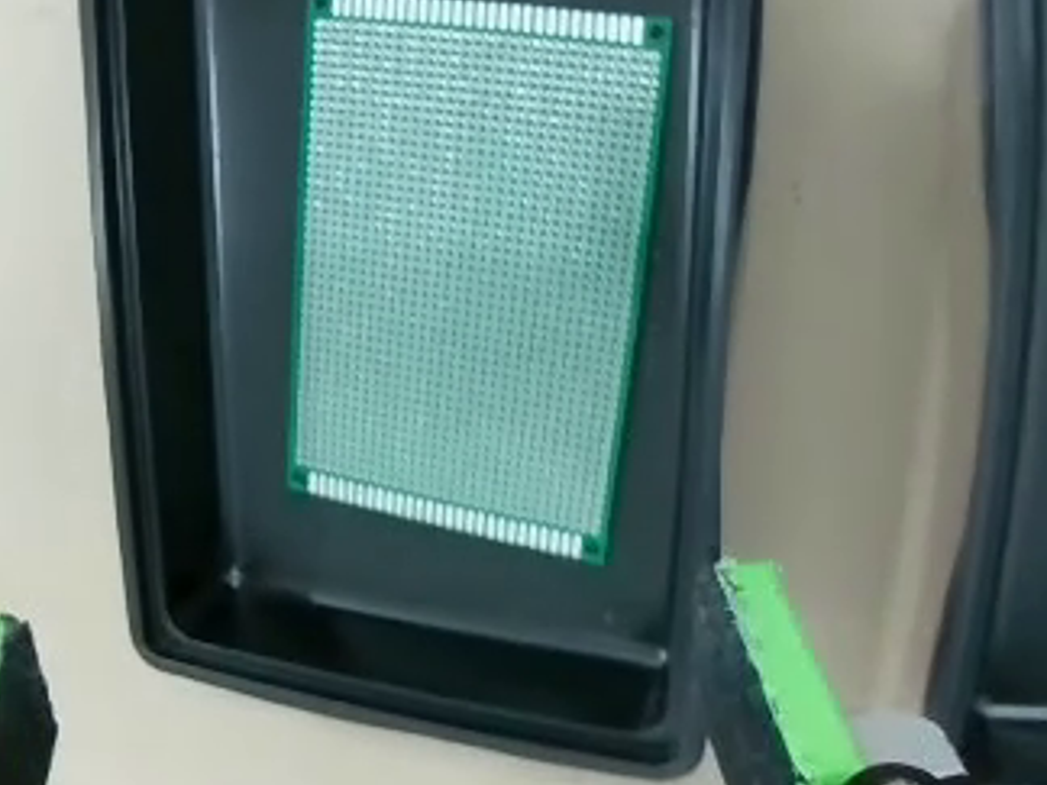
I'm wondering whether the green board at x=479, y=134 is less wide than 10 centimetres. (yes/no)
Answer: yes
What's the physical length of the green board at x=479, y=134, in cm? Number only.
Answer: 11.7
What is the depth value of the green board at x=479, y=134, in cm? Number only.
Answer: 24.0
